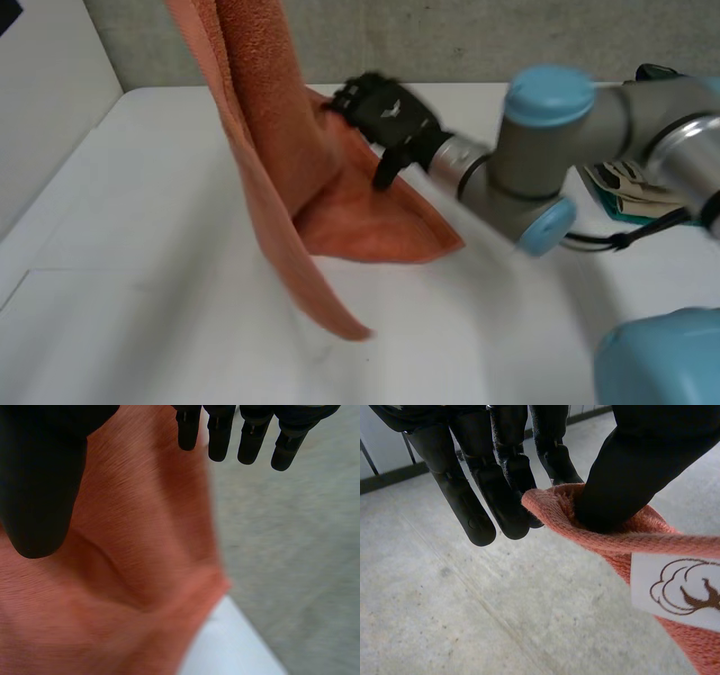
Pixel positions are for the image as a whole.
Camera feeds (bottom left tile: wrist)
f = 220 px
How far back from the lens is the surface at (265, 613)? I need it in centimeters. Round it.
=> 49cm
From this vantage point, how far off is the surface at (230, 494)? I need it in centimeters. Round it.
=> 66cm
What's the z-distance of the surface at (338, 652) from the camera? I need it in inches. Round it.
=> 15in
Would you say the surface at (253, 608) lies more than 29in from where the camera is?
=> no
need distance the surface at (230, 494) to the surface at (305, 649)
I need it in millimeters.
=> 426mm
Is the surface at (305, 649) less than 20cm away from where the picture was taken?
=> no
